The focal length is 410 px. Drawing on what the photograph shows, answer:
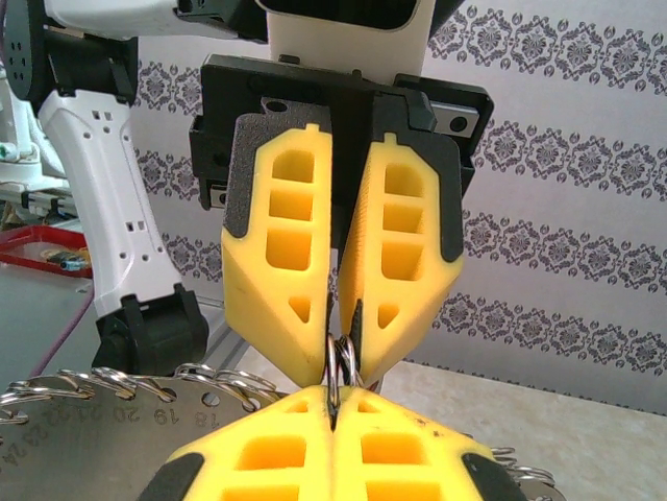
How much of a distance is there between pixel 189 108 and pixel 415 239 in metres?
0.620

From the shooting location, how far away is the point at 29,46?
1.063ft

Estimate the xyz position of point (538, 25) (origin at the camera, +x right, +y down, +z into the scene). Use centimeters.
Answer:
(27.3, -30.6, 54.2)

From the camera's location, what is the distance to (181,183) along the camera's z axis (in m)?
0.664

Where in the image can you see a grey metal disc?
[94, 428]

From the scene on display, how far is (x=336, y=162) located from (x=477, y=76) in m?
0.519

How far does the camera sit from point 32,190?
1.071m

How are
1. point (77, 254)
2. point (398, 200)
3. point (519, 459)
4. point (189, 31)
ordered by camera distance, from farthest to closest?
point (77, 254)
point (519, 459)
point (189, 31)
point (398, 200)

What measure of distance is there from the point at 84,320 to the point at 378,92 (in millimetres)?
610

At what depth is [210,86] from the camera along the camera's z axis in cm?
12.3

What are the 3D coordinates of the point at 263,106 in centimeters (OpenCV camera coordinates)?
(-2.1, -4.3, 12.0)

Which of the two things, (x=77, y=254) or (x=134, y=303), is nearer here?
(x=134, y=303)

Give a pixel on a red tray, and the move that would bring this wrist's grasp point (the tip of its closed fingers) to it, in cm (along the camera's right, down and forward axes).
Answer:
(42, 245), offset (-58.5, -5.4, 71.9)

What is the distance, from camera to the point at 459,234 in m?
0.107

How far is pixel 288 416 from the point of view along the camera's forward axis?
0.249ft

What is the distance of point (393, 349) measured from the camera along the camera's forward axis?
95 millimetres

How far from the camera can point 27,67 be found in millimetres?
332

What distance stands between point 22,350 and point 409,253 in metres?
0.580

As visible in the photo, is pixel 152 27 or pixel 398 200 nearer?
pixel 398 200
